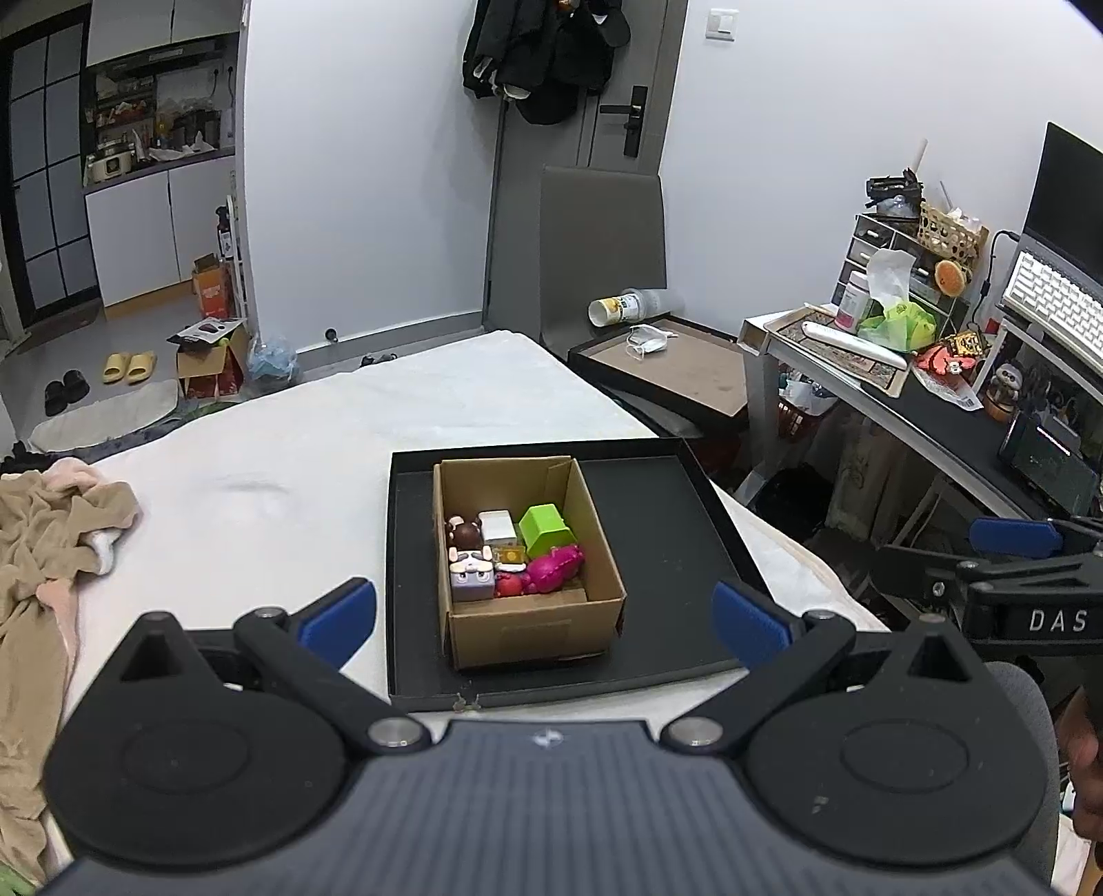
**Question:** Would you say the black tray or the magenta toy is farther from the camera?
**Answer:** The black tray, I'd say.

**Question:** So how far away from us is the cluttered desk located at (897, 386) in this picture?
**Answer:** 0.542 m, roughly.

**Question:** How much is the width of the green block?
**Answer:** Close to 0.049 m.

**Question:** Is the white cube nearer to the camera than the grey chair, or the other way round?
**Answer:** The white cube, by the look of it.

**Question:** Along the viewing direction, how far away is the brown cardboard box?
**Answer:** The depth is 0.414 m.

